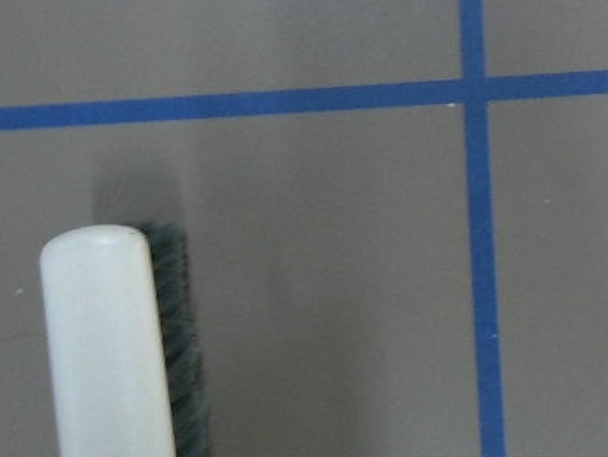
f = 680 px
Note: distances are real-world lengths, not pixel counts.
the point at 166,456 / the point at 592,243 distance: 18.5 cm.
range to the point at 5,216: 30.5 cm.
the point at 592,243 camera depth: 27.3 cm.
